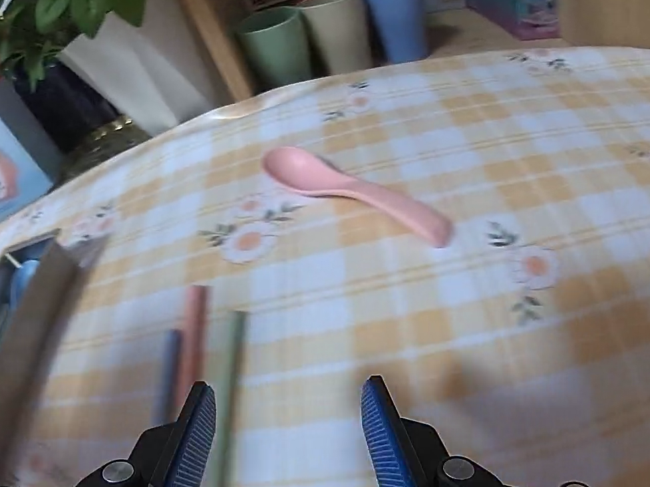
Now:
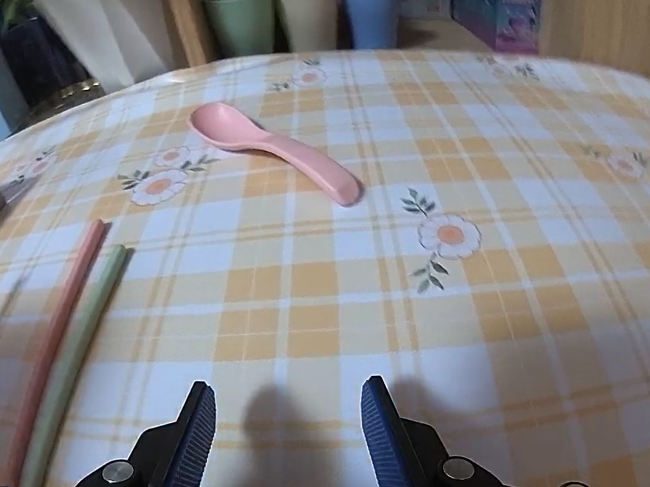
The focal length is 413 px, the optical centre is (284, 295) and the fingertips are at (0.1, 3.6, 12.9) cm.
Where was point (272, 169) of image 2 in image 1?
[359, 214]
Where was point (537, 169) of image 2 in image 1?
[595, 183]
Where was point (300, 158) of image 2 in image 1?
[386, 202]
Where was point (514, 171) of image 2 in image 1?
[576, 189]
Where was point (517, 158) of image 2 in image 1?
[576, 172]
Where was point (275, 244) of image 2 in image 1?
[386, 295]
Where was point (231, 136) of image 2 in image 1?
[311, 183]
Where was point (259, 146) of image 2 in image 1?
[343, 192]
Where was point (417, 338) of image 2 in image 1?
[525, 370]
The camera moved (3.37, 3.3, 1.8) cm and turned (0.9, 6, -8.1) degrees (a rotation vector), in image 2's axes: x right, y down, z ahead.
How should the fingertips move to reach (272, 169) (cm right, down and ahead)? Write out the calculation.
Match in image 1: (359, 214)
Lens distortion: small
With the camera's turn undone = (359, 214) rotated by (-0.9, -6, 8.1) degrees = (325, 230)
Shift in y = 230 - 169 = 61 px
Pixels from centre = 230 - 295 = -65 px
Depth = (focal length * move down - pixels from centre * move ahead) / shift = (413 * 3.3 - (-65) * 1.8) / 61 = (1362.9 - (-117)) / 61 = 1479.9 / 61 = 24.3 cm
Right of the camera ≈ -0.7 cm
Down from the camera ≈ -7.7 cm
Offset = (right, down, depth) - fingertips = (-0.7, -7.7, 24.3) - (0.1, 3.6, 12.9) = (-0.8, -11.3, 11.4) cm
Between the fingers? no
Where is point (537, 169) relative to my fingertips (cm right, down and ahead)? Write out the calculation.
Match in image 1: (595, 183)
Lens distortion: too large to triangulate
Depth ≈ 20.3 cm
Right of the camera ≈ 15.1 cm
Down from the camera ≈ -7.4 cm
Offset = (right, down, depth) - fingertips = (15.1, -7.4, 20.3) - (0.1, 3.6, 12.9) = (15.0, -11.0, 7.4) cm
Between the fingers? no
